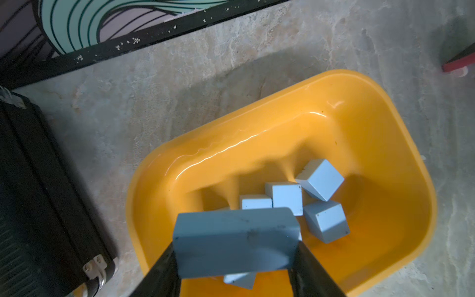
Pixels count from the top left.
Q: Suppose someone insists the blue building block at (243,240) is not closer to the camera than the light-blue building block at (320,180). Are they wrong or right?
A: Wrong
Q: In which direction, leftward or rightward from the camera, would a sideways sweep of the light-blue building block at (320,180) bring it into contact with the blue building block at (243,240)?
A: Leftward
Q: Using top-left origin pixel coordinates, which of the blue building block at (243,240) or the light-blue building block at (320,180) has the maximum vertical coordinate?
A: The blue building block
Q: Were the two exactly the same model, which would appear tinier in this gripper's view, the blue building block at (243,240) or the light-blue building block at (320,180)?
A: The light-blue building block
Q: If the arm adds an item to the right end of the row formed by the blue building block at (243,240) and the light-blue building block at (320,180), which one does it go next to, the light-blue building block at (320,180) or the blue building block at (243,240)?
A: The light-blue building block
